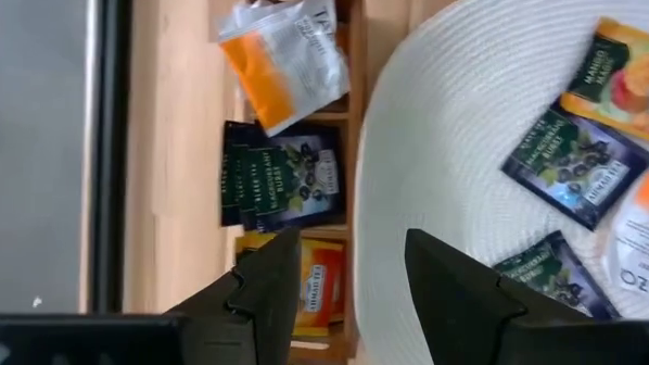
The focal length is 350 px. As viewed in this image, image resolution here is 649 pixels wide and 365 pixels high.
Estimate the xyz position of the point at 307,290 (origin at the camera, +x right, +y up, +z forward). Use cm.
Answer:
(-1.1, -7.1, 23.1)

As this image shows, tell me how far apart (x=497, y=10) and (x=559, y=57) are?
0.05 m

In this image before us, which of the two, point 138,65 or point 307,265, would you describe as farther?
point 138,65

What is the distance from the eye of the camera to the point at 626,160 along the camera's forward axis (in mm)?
236

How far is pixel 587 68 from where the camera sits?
0.783 ft

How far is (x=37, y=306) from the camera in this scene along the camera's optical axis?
128.2 cm

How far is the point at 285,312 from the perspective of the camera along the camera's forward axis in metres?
0.08

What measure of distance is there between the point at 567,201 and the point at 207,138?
27.6 cm

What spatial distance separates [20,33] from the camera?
1.24 m

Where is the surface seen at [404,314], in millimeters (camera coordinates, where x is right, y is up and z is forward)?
(61, -102, 268)

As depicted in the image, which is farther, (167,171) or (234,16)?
(167,171)

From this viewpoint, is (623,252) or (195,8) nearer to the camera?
(623,252)

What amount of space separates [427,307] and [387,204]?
0.18 metres

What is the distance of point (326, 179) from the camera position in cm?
24.8

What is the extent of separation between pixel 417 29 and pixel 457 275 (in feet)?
0.75

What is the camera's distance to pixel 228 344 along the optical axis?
0.05 m

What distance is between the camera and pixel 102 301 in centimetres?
30.2
